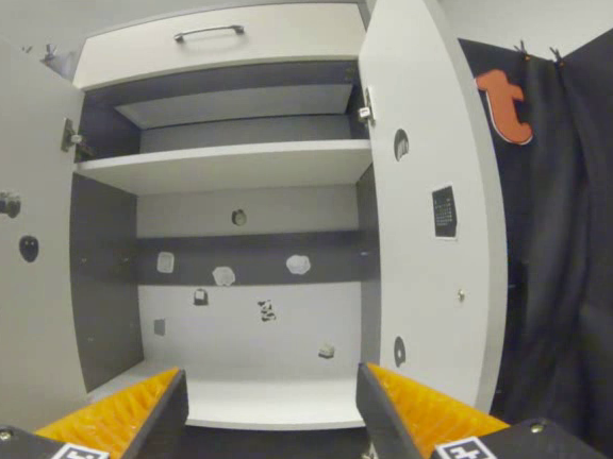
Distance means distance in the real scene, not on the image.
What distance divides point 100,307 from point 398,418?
1.949ft

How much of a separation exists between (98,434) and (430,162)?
0.955 ft

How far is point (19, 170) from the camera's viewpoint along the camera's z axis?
30.0 centimetres

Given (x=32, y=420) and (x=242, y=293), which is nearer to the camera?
(x=32, y=420)

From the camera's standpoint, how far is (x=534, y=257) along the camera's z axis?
837 millimetres

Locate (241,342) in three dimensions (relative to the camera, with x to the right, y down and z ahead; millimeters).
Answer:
(-140, 286, 708)

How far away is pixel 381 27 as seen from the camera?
0.33m

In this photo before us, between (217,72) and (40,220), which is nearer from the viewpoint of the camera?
(40,220)

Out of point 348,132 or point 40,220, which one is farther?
point 348,132

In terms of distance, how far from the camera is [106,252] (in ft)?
1.83

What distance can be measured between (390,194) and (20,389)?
0.53 meters

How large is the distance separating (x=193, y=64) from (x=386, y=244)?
42.1 centimetres

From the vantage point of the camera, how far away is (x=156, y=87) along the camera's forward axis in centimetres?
50.2

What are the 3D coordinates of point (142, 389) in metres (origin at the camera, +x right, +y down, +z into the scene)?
(-0.065, 0.074, 0.112)

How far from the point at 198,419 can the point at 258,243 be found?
420mm

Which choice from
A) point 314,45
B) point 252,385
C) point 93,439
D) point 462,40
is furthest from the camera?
point 462,40

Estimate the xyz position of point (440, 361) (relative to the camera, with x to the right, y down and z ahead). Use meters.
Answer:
(0.113, 0.122, 0.248)

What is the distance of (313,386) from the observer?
0.61m

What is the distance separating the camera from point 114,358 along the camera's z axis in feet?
1.82

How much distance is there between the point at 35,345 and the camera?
0.31 meters

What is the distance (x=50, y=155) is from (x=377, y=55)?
1.514ft

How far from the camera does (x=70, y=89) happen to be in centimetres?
39.6

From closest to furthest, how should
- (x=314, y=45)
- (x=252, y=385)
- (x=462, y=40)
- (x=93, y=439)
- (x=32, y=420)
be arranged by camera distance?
(x=93, y=439) < (x=32, y=420) < (x=314, y=45) < (x=252, y=385) < (x=462, y=40)
